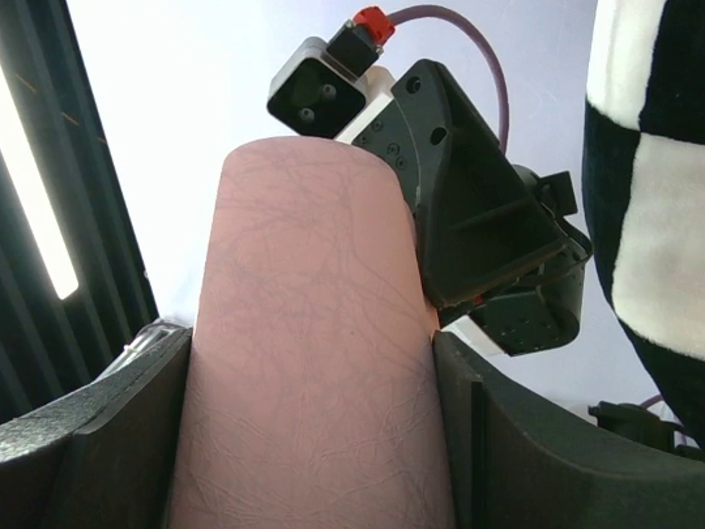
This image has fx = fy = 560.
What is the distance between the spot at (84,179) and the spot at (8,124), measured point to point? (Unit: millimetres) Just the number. 440
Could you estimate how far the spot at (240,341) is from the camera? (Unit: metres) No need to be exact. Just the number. 0.12
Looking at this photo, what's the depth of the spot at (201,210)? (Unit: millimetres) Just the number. 979
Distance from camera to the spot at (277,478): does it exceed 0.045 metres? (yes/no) yes
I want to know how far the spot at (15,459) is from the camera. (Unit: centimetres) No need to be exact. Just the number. 6
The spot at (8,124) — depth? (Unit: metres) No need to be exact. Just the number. 2.07
